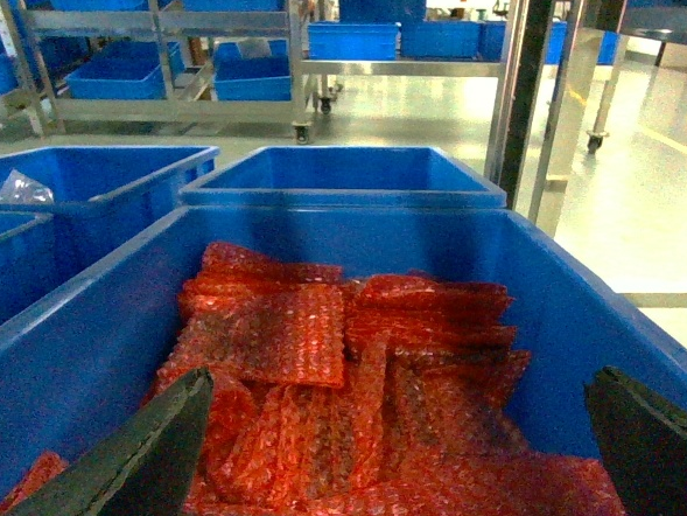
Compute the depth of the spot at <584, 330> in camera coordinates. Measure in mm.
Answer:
302
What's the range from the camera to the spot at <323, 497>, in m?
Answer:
0.250
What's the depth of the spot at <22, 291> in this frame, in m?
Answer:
0.438
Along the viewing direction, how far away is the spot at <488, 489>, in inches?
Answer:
9.0
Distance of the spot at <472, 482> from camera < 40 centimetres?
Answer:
yes
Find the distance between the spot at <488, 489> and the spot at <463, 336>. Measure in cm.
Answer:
17.7
